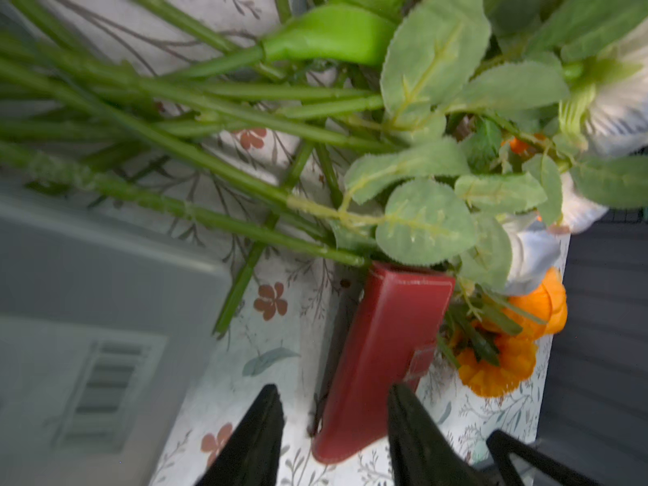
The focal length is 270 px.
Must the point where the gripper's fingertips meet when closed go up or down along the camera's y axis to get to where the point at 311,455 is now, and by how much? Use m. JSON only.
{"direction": "down", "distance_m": 0.064}

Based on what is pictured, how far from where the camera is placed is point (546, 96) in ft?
0.386

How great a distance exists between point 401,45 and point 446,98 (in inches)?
1.06

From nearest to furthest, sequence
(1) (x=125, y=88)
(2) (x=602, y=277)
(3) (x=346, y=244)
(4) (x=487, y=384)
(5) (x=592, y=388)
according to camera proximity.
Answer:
(1) (x=125, y=88), (3) (x=346, y=244), (4) (x=487, y=384), (5) (x=592, y=388), (2) (x=602, y=277)

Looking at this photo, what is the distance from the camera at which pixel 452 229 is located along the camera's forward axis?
13.1cm

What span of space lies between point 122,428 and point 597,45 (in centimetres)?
22.7

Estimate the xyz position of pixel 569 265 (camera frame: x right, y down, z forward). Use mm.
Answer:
(488, 42, 525)

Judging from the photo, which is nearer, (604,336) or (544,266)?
(544,266)

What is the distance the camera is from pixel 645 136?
13.6 centimetres

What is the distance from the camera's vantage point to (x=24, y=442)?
0.063 meters

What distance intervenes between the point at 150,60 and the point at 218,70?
0.028 meters

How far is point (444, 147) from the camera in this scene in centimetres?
9.9

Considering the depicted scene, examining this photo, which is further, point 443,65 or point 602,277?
point 602,277

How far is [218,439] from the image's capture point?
122 mm

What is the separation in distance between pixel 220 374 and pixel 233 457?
0.201 feet

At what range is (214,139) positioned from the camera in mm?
110

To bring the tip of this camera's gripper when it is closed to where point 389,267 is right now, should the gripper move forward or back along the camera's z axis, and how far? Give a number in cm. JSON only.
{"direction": "forward", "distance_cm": 4.0}

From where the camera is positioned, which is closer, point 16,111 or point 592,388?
point 16,111

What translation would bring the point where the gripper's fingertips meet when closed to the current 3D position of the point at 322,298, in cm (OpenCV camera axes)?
(-0.3, -2.2, 5.6)

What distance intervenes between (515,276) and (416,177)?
11.2 centimetres

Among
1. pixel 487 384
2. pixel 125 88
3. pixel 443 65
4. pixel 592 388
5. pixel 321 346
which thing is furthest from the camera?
pixel 592 388

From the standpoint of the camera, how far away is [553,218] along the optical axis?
0.184 metres

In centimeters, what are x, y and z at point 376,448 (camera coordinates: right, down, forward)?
(3.7, 13.7, 19.3)

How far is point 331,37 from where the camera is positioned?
3.93 inches

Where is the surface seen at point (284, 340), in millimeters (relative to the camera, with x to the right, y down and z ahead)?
(-19, 46, 139)

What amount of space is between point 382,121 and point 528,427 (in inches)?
21.42

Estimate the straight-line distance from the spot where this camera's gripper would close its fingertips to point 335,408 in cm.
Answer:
5.0
